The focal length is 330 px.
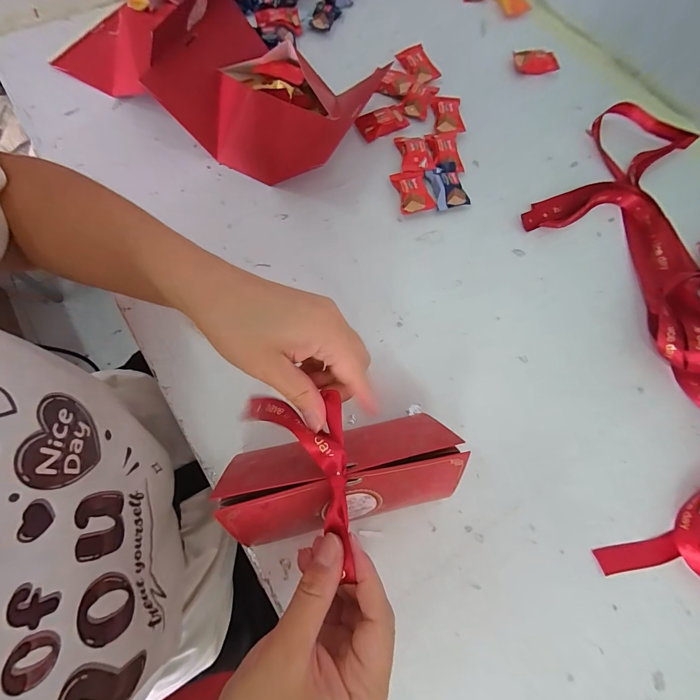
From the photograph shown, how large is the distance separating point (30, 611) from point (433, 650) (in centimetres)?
25.1

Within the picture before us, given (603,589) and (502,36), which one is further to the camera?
(502,36)

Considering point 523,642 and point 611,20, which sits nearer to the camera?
point 523,642

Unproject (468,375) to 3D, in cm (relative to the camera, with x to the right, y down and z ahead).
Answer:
(11.2, 2.4, 31.6)

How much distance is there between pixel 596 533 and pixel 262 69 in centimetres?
55.3

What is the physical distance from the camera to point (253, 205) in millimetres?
357

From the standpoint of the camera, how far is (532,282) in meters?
0.347

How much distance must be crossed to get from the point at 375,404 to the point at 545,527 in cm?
17.2

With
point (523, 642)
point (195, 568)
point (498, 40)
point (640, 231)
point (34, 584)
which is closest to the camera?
point (34, 584)

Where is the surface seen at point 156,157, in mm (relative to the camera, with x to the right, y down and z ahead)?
(-219, -218, 378)

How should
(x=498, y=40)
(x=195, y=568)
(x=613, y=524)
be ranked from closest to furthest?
(x=613, y=524)
(x=195, y=568)
(x=498, y=40)

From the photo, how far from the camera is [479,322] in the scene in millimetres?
332

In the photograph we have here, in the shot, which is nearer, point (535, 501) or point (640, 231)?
point (535, 501)

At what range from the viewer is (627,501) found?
286mm

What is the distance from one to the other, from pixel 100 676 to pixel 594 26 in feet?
2.758

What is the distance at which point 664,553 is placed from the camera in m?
0.275

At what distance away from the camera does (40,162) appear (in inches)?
8.96

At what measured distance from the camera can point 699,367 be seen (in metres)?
0.301

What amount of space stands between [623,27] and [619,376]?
51.0 cm

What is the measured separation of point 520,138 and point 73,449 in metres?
0.539

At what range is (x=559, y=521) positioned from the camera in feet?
0.917

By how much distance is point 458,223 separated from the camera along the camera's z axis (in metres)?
0.359

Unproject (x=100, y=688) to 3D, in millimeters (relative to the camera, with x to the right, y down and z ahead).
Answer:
(-129, 176, 173)
